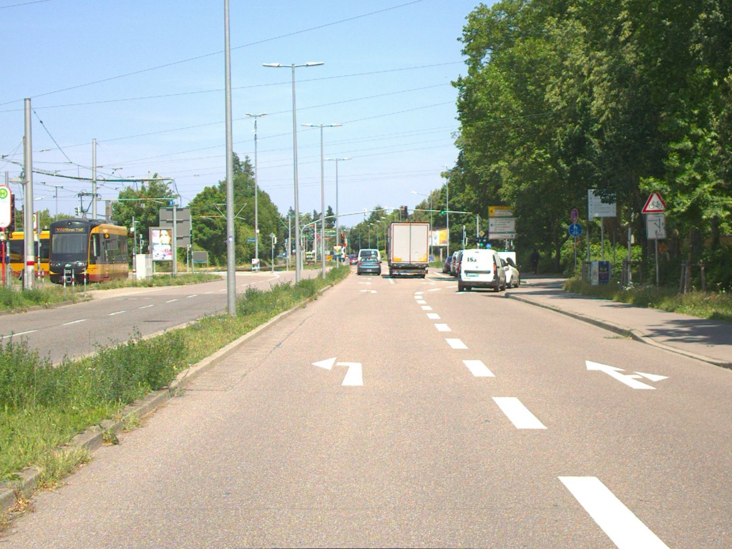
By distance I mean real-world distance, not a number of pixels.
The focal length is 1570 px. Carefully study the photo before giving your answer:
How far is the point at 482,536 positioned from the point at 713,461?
392cm

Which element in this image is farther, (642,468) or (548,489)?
(642,468)

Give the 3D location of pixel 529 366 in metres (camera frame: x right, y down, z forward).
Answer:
(2.25, 1.26, 21.56)

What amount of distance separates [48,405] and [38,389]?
237mm

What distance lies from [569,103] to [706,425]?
203 feet

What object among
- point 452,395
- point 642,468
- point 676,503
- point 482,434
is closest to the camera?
point 676,503

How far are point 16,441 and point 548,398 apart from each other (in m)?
7.16

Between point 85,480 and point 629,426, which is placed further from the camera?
point 629,426

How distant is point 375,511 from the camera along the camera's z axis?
30.5ft

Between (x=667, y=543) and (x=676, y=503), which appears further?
(x=676, y=503)

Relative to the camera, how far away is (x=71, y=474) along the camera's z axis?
33.8 feet

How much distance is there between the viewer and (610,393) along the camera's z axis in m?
17.6

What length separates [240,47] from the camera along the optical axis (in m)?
32.4

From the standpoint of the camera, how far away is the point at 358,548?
8.16 metres

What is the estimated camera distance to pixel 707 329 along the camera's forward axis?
30412mm

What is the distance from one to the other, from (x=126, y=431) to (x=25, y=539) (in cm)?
400

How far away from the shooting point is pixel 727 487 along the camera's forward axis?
10.4 m

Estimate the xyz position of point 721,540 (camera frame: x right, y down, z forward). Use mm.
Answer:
(1926, 1430, 8523)

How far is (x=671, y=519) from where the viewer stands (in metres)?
9.18

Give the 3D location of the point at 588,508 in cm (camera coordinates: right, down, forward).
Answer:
(134, 139, 943)

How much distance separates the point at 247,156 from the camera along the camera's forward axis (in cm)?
3243

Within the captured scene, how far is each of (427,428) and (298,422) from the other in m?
1.21

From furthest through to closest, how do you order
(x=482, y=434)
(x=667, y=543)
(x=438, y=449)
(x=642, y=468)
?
(x=482, y=434)
(x=438, y=449)
(x=642, y=468)
(x=667, y=543)
